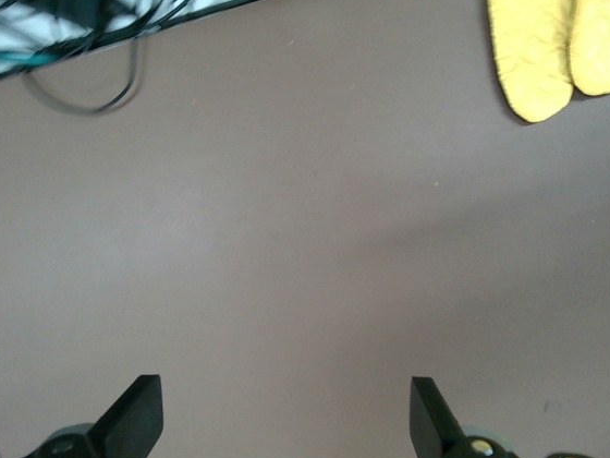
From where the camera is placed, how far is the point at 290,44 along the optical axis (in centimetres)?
58.6

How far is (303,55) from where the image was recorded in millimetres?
587

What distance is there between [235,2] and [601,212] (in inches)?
23.61

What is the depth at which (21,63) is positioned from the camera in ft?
1.89

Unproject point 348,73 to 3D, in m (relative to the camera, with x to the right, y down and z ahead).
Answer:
(0.060, -0.215, 0.589)

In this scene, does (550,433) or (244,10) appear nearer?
(244,10)

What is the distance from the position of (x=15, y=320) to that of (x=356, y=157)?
53.2cm

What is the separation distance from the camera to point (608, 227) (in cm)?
60.7

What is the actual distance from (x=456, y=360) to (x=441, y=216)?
0.701ft

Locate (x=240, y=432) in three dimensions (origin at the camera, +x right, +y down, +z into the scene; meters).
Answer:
(-0.095, 0.297, 0.608)

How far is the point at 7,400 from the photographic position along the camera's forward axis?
1.963 ft

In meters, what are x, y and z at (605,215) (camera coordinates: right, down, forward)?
(0.440, -0.020, 0.607)

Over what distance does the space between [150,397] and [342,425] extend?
0.54m

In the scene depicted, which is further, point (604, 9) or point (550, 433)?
point (550, 433)

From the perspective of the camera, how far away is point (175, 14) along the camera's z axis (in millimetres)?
579

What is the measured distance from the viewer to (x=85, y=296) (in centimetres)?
59.4

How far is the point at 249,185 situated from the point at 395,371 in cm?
34.1

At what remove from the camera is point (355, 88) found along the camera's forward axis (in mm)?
590

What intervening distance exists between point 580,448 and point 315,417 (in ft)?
1.35

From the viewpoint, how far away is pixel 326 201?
1.955ft
